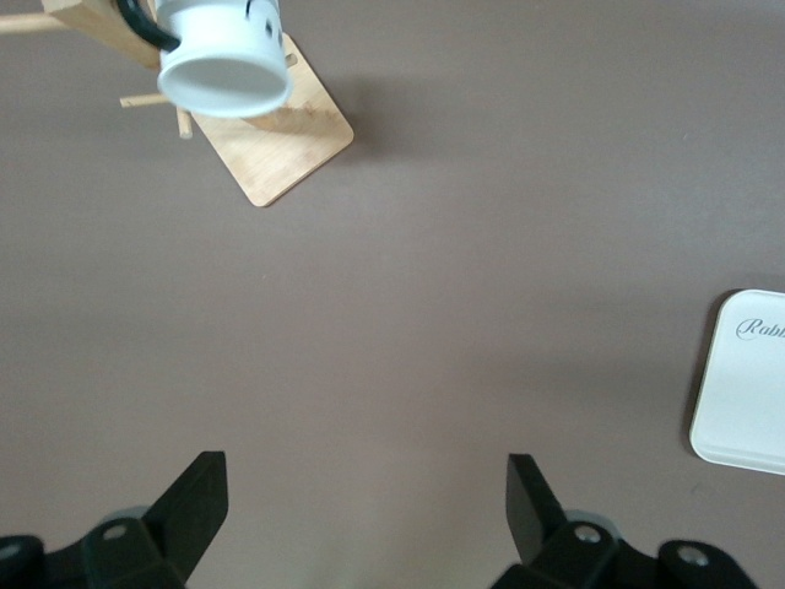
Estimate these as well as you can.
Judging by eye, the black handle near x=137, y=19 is 30.1 centimeters from the camera.
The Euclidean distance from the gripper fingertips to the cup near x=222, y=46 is 29.2 centimeters.
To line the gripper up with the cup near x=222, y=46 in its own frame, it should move 10.5 centimeters to the left and 21.6 centimeters up.
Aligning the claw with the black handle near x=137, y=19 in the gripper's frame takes 15.5 centimeters to the left and 22.9 centimeters up.
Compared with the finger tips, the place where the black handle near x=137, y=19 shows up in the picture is higher.
